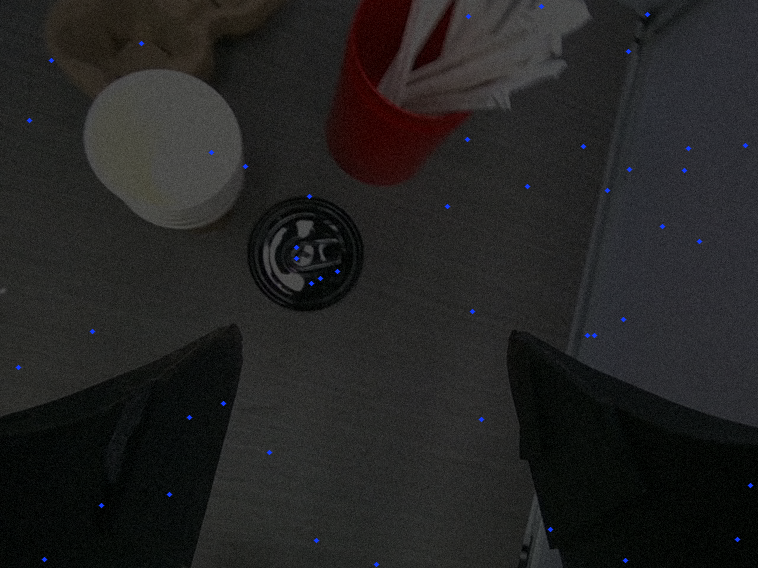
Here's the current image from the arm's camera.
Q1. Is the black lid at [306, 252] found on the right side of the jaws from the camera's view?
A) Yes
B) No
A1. B) No

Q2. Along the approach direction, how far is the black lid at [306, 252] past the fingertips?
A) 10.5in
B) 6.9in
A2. B) 6.9in

